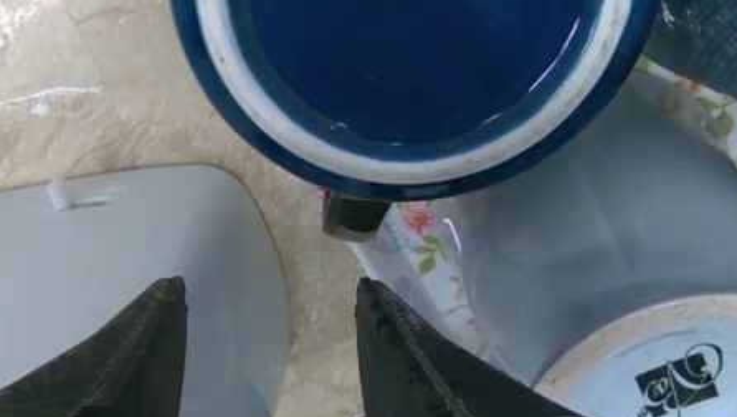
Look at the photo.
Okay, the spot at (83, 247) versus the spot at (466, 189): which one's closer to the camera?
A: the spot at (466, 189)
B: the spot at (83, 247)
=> A: the spot at (466, 189)
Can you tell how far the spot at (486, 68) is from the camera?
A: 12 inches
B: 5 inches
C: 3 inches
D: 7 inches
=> B: 5 inches
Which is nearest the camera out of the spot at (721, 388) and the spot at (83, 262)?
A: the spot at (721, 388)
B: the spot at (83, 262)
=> A: the spot at (721, 388)
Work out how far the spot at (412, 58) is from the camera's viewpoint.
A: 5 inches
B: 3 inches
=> A: 5 inches
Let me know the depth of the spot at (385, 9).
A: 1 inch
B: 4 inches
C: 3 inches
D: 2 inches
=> B: 4 inches
